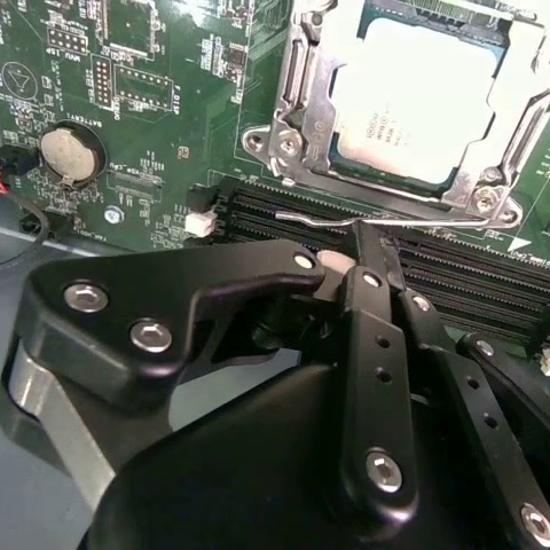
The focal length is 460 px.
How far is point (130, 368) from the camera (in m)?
0.064
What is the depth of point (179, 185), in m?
0.174
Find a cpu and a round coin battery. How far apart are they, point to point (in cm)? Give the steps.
Cpu: at (418, 109), depth ≈ 14.0 cm
Round coin battery: at (67, 152), depth ≈ 16.5 cm
Gap in the image plane ≈ 12.5 cm
Depth gap = 16.5 − 14.0 = 2.5 cm
Distance = √(gap in the image plane² + depth gap²) = √(12.5² + 2.5²) = 12.7 cm
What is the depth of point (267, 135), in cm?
15.7
